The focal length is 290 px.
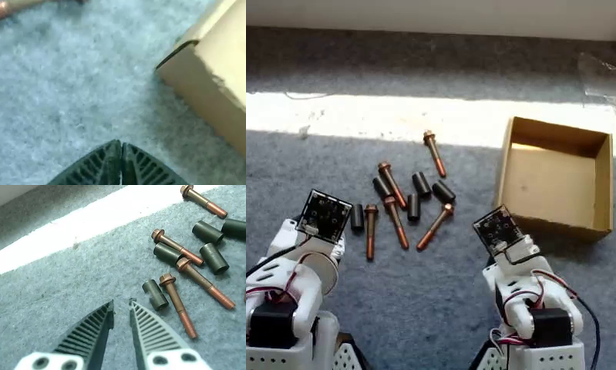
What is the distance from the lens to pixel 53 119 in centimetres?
15.4

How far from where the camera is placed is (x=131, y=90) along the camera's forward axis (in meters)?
0.166

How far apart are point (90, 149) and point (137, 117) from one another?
0.032 m

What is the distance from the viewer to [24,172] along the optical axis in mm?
147

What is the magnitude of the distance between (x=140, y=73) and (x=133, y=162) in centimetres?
6.9

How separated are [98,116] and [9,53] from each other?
5.7 centimetres

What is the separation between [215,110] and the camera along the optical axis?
0.490 ft

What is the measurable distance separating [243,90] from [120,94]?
8.2 centimetres

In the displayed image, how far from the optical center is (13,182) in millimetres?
145

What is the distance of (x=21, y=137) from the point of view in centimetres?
15.0

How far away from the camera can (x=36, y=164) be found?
14.9 centimetres

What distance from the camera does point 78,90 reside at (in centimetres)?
16.0

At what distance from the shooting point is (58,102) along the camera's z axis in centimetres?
15.6

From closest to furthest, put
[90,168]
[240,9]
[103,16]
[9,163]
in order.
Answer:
[90,168] < [9,163] < [103,16] < [240,9]

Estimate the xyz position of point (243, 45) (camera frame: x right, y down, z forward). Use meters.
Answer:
(0.081, -0.031, 0.188)

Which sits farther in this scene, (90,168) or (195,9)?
(195,9)

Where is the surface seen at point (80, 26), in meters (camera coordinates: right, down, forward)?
(-0.024, -0.037, 0.165)

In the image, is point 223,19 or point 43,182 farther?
point 223,19

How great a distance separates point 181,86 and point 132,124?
3.5cm

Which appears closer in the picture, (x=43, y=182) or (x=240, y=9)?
(x=43, y=182)

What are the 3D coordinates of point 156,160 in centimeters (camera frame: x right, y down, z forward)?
(1.3, 2.7, 11.2)

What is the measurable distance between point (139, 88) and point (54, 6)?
0.218 feet

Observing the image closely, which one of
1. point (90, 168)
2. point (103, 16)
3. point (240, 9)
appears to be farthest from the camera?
point (240, 9)
